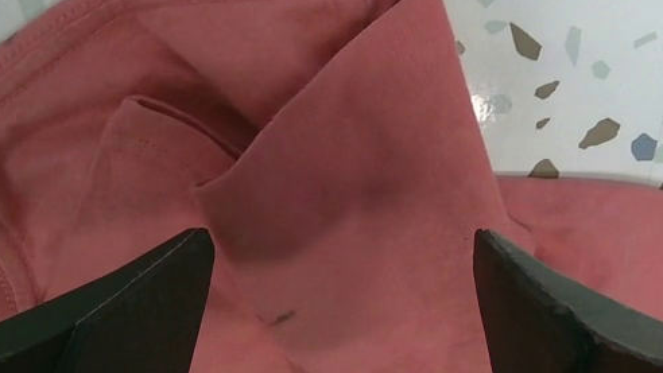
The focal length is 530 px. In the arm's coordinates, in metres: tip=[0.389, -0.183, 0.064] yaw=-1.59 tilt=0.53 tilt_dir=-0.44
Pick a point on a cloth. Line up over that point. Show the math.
Cloth: at (278, 108)
Where the gripper would land: (322, 192)
Error right in the picture ~ -0.011 m
Error up in the picture ~ 0.026 m
Picture right, in the arm's axes = (cos(yaw), sin(yaw)) = (cos(-1.59), sin(-1.59)) = (-0.019, -1.000)
Picture up, in the arm's axes = (-sin(yaw), cos(yaw)) = (1.000, -0.019)
Move = error right * picture right + error up * picture up = -0.011 * (-0.019, -1.000) + 0.026 * (1.000, -0.019) = (0.026, 0.011) m
Goal = tip + move = (0.389, -0.183) + (0.026, 0.011) = (0.415, -0.172) m
Distance to move = sqrt(0.026**2 + 0.011**2) = 0.028 m
Lined up already (within 0.02 m)? 0.028 >= 0.02, so no
